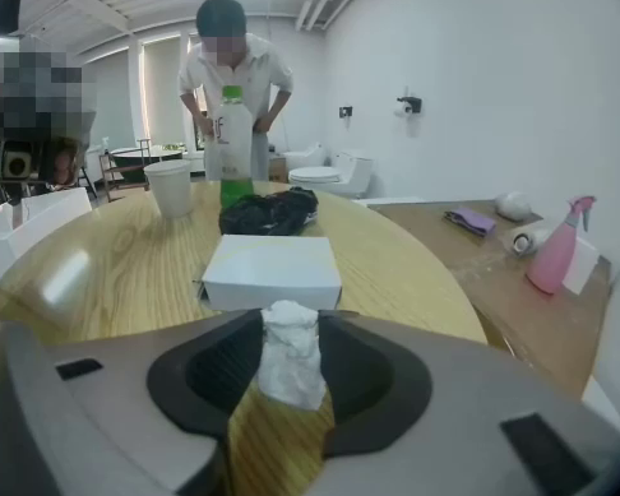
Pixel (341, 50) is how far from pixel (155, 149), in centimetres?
336 centimetres

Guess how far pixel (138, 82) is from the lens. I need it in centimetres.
170 centimetres

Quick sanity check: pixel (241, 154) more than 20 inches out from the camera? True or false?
false

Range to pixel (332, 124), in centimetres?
240 centimetres

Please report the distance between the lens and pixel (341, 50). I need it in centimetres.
166 centimetres

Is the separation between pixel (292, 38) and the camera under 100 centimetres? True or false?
false

